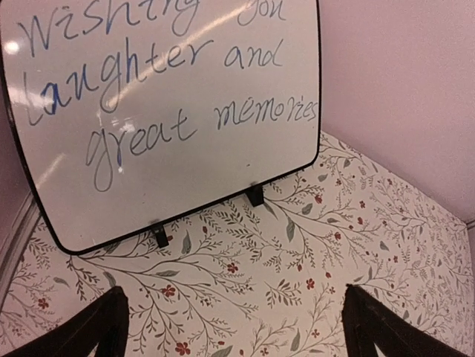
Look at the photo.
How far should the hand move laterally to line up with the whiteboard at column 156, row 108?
8.4 centimeters left
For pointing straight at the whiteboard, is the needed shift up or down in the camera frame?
up
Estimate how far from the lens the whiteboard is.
25.1 centimeters
